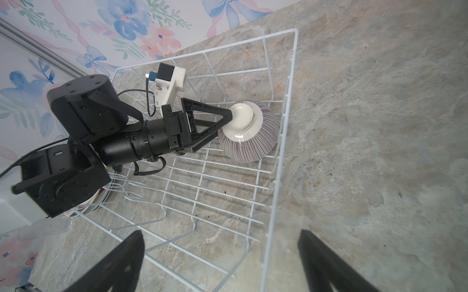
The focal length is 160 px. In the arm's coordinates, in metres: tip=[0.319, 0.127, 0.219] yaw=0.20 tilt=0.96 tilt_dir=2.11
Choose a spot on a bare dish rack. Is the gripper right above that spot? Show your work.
Bare dish rack: at (203, 186)
Going straight down, the gripper lands at: (273, 228)
Offset right in the picture: about -0.133 m
Offset up in the picture: about 0.076 m
Picture right, in the arm's axes = (cos(yaw), sin(yaw)) = (cos(0.20), sin(0.20)) = (0.980, 0.199)
Picture up, in the arm's axes = (-sin(yaw), cos(yaw)) = (-0.199, 0.980)
Move = offset right * picture right + offset up * picture up = -0.133 * (0.980, 0.199) + 0.076 * (-0.199, 0.980) = (-0.145, 0.048) m
Goal = tip + move = (0.319, 0.127) + (-0.145, 0.048) = (0.174, 0.175) m
Distance to move = sqrt((-0.145)^2 + 0.048^2) = 0.153 m
Lined up (within 0.02 m)? 0.153 >= 0.02, so no
